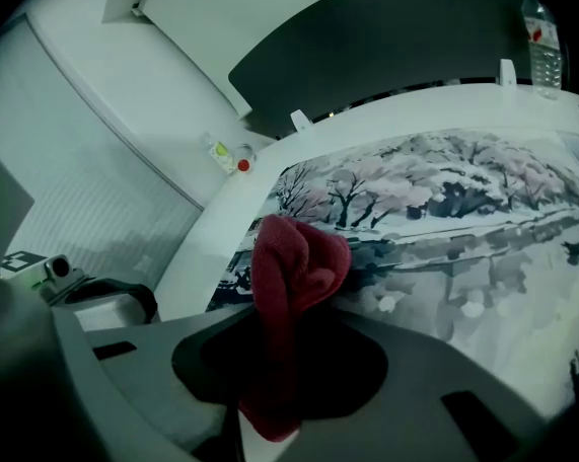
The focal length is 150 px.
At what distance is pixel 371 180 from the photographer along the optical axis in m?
0.15

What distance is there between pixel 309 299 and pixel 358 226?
0.08 metres

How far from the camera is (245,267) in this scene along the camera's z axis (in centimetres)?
18.3

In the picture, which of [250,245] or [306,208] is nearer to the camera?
[306,208]

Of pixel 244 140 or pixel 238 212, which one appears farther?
pixel 244 140

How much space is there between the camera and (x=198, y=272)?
0.831 feet

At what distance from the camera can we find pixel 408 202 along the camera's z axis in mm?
113

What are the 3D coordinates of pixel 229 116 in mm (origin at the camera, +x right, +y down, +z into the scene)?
(-265, -514, 556)

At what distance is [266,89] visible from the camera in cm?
30.7

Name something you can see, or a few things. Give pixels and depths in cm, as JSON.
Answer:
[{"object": "cloth", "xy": [299, 257], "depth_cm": 9.3}]

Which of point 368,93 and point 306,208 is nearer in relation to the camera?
point 306,208

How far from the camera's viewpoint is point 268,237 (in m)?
0.10

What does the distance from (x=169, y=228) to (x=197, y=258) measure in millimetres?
261

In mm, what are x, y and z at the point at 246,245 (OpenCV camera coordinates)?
(-59, 21, 209)

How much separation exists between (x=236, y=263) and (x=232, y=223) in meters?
0.11

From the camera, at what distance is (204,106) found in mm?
465

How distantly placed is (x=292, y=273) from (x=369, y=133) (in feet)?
0.81

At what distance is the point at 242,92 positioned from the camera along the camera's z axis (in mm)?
325
